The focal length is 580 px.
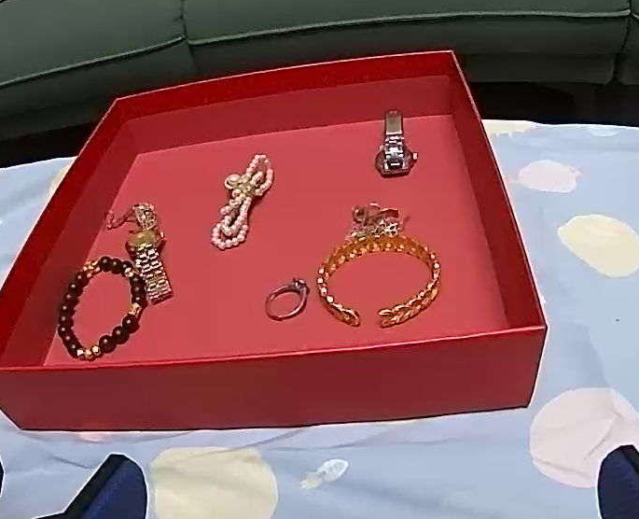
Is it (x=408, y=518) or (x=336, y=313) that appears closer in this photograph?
(x=408, y=518)

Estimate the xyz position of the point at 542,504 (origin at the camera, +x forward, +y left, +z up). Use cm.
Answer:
(18.3, -8.0, -8.9)

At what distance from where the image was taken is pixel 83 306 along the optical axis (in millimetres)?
303

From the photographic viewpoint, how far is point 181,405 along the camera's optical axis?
0.715 feet

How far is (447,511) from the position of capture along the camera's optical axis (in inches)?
7.44

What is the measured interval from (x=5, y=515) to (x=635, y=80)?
1.015 m

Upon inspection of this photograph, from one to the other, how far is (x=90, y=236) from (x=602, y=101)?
0.925m

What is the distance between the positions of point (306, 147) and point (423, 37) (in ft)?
1.707

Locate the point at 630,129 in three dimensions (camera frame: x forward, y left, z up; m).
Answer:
(0.344, -0.209, 0.092)

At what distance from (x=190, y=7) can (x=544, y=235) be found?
2.564 feet

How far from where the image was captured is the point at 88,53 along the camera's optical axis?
905 millimetres

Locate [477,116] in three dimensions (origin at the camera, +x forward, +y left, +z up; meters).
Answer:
(0.288, -0.082, 0.076)

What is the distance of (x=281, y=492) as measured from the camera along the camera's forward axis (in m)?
0.205

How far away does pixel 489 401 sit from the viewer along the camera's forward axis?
0.210 metres

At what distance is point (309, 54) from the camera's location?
85.5 cm

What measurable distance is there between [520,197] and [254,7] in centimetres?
67.3

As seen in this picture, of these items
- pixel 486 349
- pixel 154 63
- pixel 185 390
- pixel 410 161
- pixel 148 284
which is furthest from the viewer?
pixel 154 63

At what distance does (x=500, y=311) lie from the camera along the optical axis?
252mm

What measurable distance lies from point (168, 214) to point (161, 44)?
64.7 centimetres

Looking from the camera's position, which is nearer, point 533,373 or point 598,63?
point 533,373

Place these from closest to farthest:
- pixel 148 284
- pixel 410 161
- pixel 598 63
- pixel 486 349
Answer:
pixel 486 349, pixel 148 284, pixel 410 161, pixel 598 63

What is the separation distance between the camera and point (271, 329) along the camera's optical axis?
270 millimetres

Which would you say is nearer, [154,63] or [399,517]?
[399,517]
